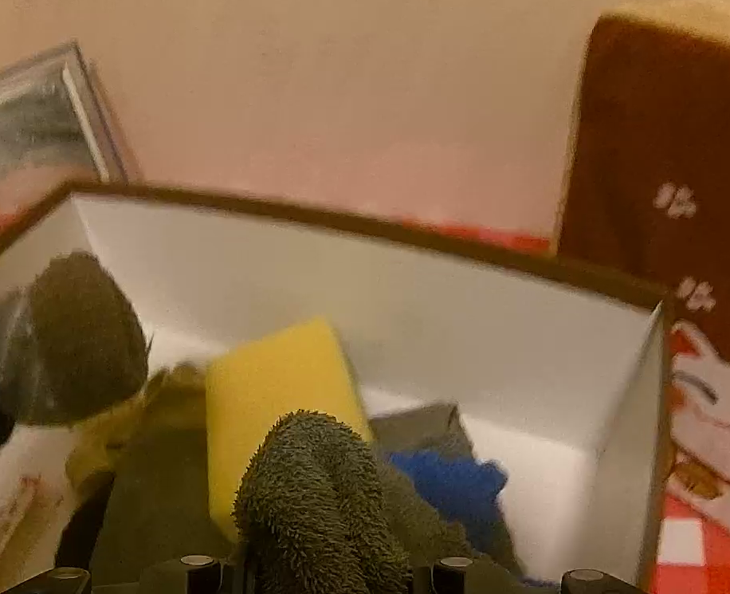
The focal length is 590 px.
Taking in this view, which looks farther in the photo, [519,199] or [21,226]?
[519,199]

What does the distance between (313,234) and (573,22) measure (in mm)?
249

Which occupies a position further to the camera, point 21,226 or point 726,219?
point 21,226

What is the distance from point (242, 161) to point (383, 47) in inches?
6.32

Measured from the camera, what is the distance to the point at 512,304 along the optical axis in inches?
10.47

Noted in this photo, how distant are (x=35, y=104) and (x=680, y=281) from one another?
18.35 inches

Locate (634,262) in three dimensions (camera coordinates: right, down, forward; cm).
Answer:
(11.8, -1.8, 24.3)

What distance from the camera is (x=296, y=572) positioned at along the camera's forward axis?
4.03 inches

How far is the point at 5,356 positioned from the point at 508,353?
0.219 metres

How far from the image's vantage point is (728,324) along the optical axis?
219mm

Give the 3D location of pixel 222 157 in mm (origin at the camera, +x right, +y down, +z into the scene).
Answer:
(-121, -124, 501)

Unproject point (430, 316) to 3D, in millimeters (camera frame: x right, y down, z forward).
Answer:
(32, 9, 291)

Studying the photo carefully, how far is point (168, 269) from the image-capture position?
351mm

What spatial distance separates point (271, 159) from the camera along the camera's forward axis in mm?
494

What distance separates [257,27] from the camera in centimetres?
42.2

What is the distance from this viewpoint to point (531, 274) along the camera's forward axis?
0.253 metres

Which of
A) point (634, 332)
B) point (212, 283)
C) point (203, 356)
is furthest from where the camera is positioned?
point (203, 356)

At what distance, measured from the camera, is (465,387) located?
0.310 meters

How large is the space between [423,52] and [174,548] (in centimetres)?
36.1

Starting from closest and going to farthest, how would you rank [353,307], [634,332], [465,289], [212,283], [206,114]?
[634,332], [465,289], [353,307], [212,283], [206,114]

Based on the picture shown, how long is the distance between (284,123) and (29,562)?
369mm

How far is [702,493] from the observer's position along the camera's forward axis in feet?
0.852

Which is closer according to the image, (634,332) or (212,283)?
(634,332)
